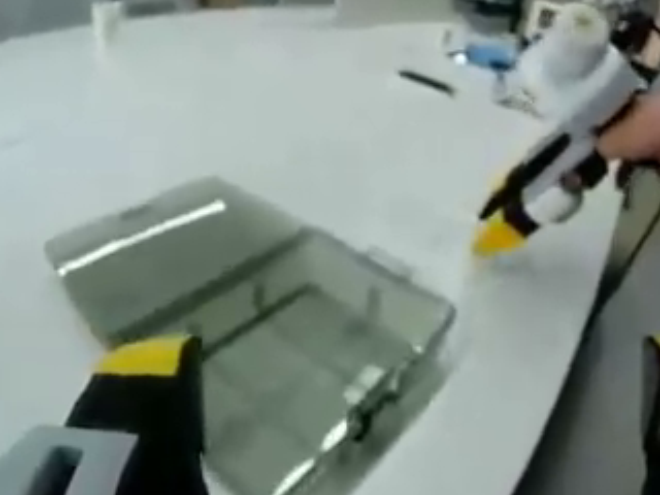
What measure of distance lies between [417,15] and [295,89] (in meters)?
0.947

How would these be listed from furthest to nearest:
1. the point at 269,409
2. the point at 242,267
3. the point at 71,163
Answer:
the point at 71,163 → the point at 242,267 → the point at 269,409

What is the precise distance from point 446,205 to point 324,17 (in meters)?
1.049

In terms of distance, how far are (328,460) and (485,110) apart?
641 mm

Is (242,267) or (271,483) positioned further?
(242,267)

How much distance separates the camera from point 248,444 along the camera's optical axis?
0.219 meters

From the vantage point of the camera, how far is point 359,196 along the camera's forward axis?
425mm

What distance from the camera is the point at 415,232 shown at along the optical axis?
38.8cm

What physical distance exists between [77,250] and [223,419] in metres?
0.156

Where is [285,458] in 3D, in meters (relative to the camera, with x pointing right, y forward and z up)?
(-0.028, 0.215, -0.114)

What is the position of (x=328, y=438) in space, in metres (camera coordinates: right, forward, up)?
(-0.005, 0.228, -0.106)

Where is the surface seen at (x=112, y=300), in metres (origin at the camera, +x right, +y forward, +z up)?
(-0.136, 0.249, -0.038)

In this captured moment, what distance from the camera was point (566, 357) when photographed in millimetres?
277

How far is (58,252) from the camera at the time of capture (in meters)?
0.270

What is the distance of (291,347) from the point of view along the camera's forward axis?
27.7 centimetres

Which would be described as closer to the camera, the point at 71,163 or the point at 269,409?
the point at 269,409

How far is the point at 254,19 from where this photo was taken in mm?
1067

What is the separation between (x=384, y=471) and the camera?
0.213m

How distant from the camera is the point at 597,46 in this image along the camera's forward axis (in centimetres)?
20.9

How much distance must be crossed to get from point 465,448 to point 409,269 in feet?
0.521

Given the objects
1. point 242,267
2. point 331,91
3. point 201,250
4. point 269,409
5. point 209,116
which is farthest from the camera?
point 331,91

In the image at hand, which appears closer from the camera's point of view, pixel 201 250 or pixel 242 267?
pixel 242 267

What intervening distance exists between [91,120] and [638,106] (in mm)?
579
